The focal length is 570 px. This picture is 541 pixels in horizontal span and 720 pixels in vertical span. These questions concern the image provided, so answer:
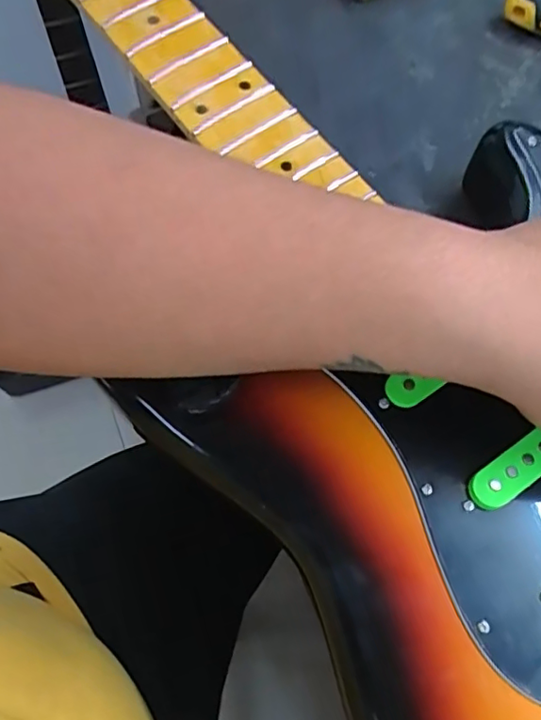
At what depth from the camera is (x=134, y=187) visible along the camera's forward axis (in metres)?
0.207

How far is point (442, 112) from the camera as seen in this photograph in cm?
40.6

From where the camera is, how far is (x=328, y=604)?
0.224 meters

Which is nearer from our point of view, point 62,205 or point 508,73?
point 62,205

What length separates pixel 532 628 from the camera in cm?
21.4

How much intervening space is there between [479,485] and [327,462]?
0.067m

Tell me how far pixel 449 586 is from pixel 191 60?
0.294 m

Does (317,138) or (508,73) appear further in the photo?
(508,73)

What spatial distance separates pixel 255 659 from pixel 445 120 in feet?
2.695

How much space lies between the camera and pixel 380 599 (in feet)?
0.725

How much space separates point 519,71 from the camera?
426 millimetres

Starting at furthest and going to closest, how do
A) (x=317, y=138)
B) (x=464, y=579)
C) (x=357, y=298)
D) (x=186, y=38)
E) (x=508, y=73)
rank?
(x=508, y=73)
(x=186, y=38)
(x=317, y=138)
(x=464, y=579)
(x=357, y=298)

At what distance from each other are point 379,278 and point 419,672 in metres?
0.153

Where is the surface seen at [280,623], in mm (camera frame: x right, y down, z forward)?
(18, 450, 880)

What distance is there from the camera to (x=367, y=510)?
0.238 meters

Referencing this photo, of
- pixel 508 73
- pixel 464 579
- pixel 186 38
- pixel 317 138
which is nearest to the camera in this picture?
pixel 464 579

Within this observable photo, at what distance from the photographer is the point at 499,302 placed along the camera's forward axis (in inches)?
7.66

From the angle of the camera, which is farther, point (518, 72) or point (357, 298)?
point (518, 72)

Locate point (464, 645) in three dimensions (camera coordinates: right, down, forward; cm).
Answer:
(8.0, 11.8, 21.1)

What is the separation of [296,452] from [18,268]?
12.6 centimetres

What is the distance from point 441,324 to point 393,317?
0.054 ft

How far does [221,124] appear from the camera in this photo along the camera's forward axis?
32.0 centimetres

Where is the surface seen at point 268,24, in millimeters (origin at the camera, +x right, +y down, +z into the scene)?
(0, -205, 430)
